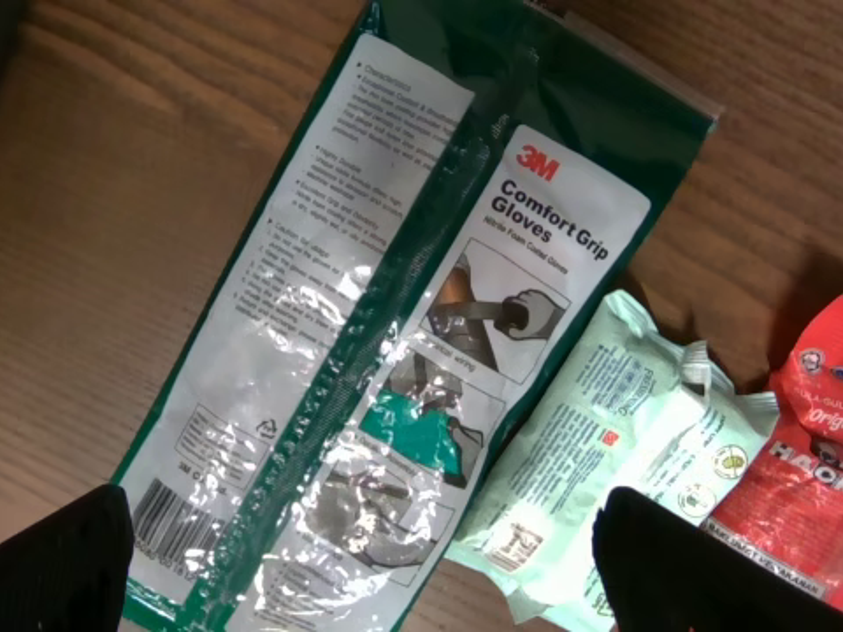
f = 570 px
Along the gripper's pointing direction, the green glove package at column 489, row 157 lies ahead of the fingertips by six inches.
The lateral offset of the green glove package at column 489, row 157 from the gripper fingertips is two inches right.
